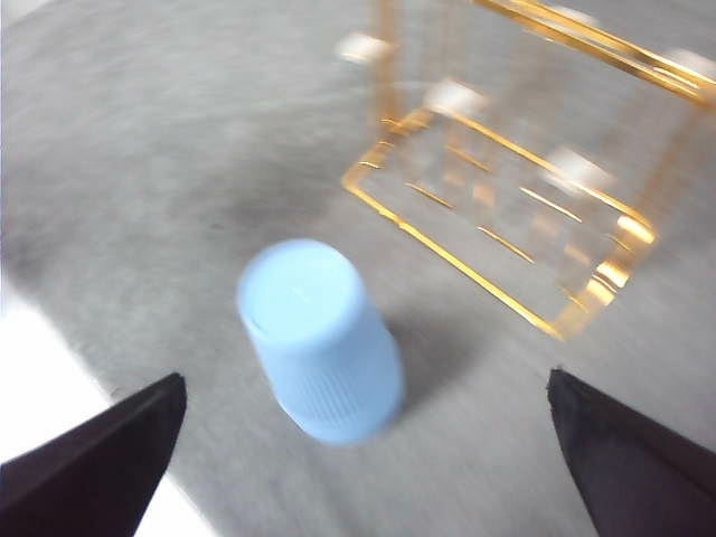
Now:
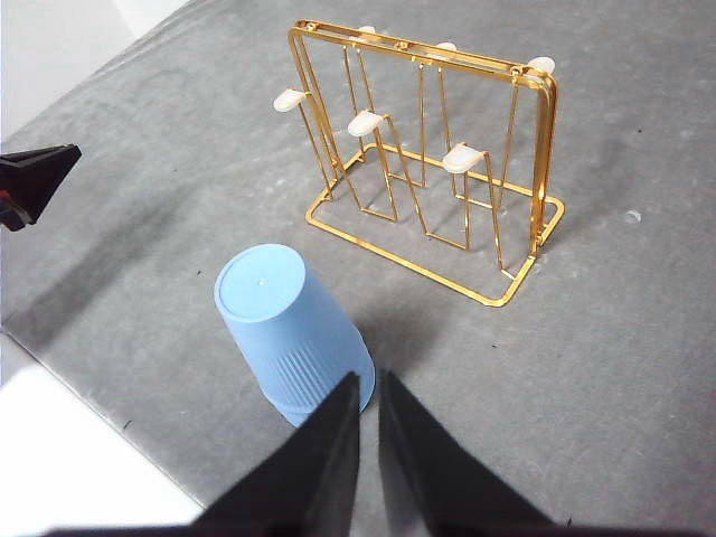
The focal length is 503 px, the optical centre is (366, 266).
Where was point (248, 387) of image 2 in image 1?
[255, 373]
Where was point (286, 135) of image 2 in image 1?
[336, 77]
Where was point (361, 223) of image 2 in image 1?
[407, 200]
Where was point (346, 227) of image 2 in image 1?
[388, 202]
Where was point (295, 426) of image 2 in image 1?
[307, 434]
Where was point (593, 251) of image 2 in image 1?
[675, 286]
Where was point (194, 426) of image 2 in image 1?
[190, 407]
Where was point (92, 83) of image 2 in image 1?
out of view
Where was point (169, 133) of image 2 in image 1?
[198, 50]
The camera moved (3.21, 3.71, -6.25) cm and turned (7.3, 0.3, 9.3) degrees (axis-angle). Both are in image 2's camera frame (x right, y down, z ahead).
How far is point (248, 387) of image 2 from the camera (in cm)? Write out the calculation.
Match in image 1: (255, 373)
Lens distortion: small
Without the rotation = (255, 373) rotated by (-7.3, -0.3, -9.3) degrees = (273, 460)
Disparity in y = 460 - 387 = 73 px
Pixels from centre = 460 - 266 = 194 px
Depth = (focal length × move down - pixels from centre × move ahead) / disparity = (503 × 3.71 - 194 × (-6.25)) / 73 = (1866.13 - (-1212.5)) / 73 = 3078.63 / 73 = 42.2 cm
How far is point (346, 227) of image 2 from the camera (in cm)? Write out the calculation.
Match in image 1: (388, 202)
Lens distortion: small
Without the rotation = (388, 202) rotated by (-7.3, -0.3, -9.3) degrees = (380, 264)
Disparity in y = 264 - 227 = 37 px
Pixels from centre = 264 - 266 = -2 px
Depth = (focal length × move down - pixels from centre × move ahead) / disparity = (503 × 3.71 - (-2) × (-6.25)) / 37 = (1866.13 - 12.5) / 37 = 1853.63 / 37 = 50.1 cm
